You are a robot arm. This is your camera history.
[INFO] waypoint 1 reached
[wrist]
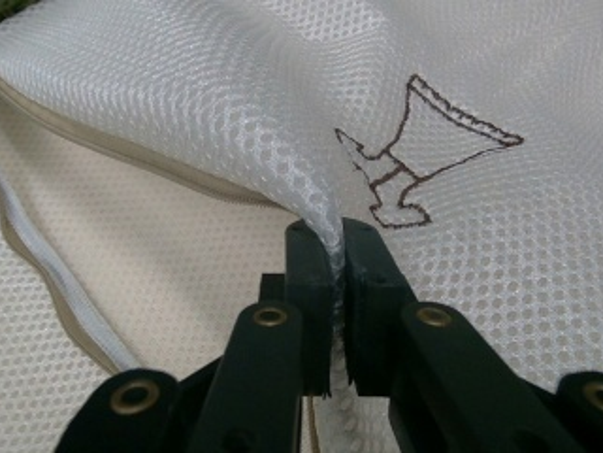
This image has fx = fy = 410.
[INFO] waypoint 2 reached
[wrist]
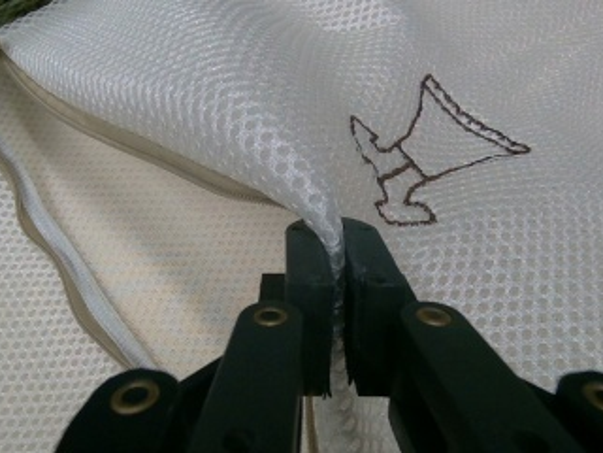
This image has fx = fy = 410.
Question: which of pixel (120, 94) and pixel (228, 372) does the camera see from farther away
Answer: Pixel (120, 94)

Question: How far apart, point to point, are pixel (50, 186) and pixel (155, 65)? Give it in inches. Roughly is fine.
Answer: About 3 in

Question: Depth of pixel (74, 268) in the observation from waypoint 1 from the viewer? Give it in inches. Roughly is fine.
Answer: About 7 in

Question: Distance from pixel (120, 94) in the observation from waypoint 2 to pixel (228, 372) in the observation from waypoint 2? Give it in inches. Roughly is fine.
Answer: About 5 in

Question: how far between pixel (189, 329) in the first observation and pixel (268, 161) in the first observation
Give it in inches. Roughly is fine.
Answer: About 3 in

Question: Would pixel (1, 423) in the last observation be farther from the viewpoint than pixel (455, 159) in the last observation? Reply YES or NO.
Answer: NO

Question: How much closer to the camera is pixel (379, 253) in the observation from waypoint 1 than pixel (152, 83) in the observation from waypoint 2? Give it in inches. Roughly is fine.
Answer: 2 in

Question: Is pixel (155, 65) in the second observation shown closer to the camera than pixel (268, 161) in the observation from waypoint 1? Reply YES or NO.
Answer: NO

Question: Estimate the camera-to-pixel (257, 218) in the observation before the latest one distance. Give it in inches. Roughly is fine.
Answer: About 7 in

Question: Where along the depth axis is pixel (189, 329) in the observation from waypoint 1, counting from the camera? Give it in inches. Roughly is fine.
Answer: About 6 in

